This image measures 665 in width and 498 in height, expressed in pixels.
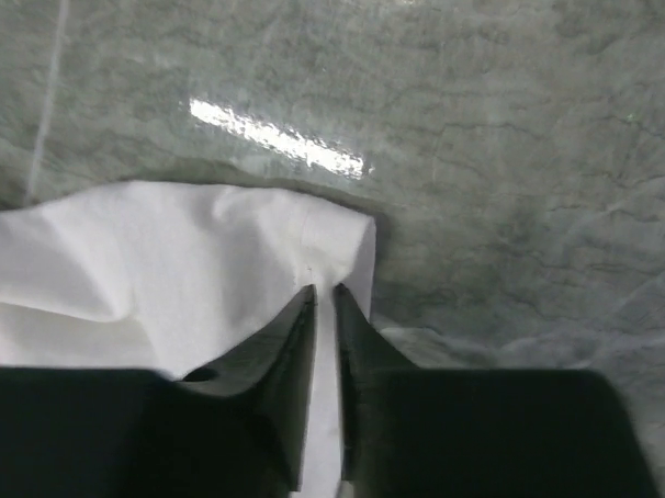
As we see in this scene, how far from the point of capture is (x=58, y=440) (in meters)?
0.031

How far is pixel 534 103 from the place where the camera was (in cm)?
10.8

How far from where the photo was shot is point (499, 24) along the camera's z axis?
0.342 ft

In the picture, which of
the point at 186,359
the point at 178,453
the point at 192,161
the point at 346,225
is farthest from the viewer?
the point at 186,359

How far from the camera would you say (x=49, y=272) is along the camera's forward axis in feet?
0.643

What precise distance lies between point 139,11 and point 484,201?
130 mm

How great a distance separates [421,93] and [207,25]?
73 millimetres

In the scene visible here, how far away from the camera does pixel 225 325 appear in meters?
0.166

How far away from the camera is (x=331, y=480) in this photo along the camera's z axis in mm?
197

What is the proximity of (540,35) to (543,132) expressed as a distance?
0.023m

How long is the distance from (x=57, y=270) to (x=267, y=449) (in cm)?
17.4

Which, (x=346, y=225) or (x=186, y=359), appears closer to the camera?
(x=346, y=225)

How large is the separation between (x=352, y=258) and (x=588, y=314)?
71 mm

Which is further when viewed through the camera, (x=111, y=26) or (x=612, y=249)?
(x=111, y=26)

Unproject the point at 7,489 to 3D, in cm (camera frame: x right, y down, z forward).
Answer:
(-2.2, 1.6, 2.9)

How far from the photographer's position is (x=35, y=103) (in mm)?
184

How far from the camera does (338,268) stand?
0.142 meters

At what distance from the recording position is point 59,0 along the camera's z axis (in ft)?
0.515

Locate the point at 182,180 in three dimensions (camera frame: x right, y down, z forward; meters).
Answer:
(-0.058, -0.027, 0.167)

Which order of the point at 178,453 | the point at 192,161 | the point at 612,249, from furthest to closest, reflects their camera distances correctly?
the point at 192,161 > the point at 612,249 > the point at 178,453

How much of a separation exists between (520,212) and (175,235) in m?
0.118

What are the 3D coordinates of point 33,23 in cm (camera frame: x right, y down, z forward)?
(-11.6, -8.8, 16.6)

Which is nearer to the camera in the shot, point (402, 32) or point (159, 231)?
point (402, 32)
